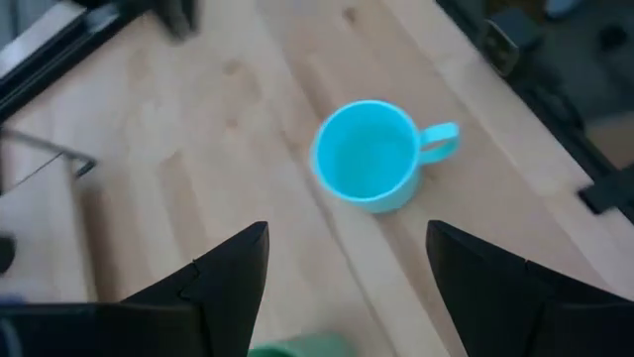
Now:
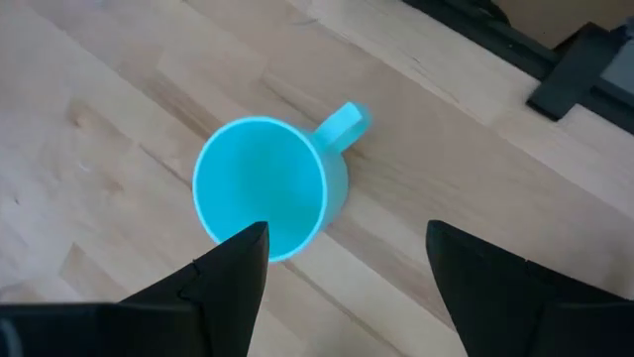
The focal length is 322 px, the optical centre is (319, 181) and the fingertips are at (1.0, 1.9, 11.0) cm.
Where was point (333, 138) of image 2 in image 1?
[432, 139]
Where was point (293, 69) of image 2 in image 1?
[408, 99]
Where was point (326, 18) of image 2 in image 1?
[450, 78]
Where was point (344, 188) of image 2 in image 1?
[408, 194]
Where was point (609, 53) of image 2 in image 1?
out of view
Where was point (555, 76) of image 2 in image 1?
[606, 181]
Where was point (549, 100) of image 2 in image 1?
[595, 197]
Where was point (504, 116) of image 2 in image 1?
[556, 195]
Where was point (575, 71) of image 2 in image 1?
[623, 183]
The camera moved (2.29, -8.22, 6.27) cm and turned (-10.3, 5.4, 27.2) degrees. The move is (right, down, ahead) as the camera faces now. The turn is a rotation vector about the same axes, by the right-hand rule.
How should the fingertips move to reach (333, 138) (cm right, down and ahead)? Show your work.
In image 1: (432, 139)
Lens distortion: small
With the camera's turn undone = (432, 139) rotated by (10.3, -5.4, -27.2) degrees = (359, 40)
Shift in y = 40 − 138 = -98 px
Pixels from centre = 40 − 181 = -141 px
Depth = (focal length × move down − pixels from centre × move ahead) / shift = (322 × (-8.22) − (-141) × 6.27) / (-98) = (-2646.84 − (-884.07)) / (-98) = -1762.77 / (-98) = 18.0 cm
Right of the camera = (x − centre x) × depth / focal length = (333 − 319) × 18.0 / 322 = 0.8 cm
Down from the camera = (y − centre y) × depth / focal length = (138 − 181) × 18.0 / 322 = -2.4 cm
Offset = (right, down, depth) − fingertips = (0.8, -2.4, 18.0) − (1.0, 1.9, 11.0) = (-0.2, -4.3, 7.0) cm
Between the fingers? no
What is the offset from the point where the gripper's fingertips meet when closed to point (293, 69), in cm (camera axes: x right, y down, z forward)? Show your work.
In image 1: (408, 99)
Lens distortion: small
With the camera's turn undone = (408, 99) rotated by (10.3, -5.4, -27.2) degrees = (319, 10)
Shift in y = 10 − 69 = -59 px
Pixels from centre = 10 − 181 = -171 px
Depth = (focal length × move down − pixels from centre × move ahead) / shift = (322 × (-8.22) − (-171) × 6.27) / (-59) = (-2646.84 − (-1072.17)) / (-59) = -1574.67 / (-59) = 26.7 cm
Right of the camera = (x − centre x) × depth / focal length = (293 − 319) × 26.7 / 322 = -2.2 cm
Down from the camera = (y − centre y) × depth / focal length = (69 − 181) × 26.7 / 322 = -9.3 cm
Offset = (right, down, depth) − fingertips = (-2.2, -9.3, 26.7) − (1.0, 1.9, 11.0) = (-3.2, -11.2, 15.7) cm
Between the fingers? no
